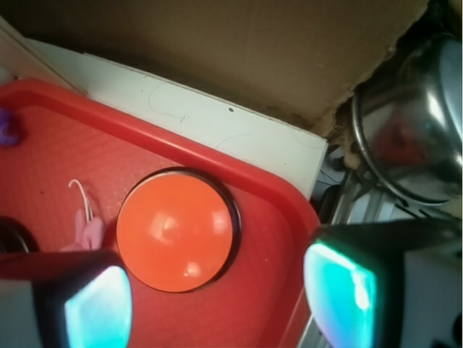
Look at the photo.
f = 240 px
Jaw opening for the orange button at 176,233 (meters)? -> Close to 0.074 m.
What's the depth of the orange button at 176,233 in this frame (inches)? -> The depth is 5.8 in.
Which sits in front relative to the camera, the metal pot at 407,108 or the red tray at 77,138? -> The metal pot is the nearer one.
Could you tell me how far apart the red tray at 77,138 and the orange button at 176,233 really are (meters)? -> It comes to 0.118 m.
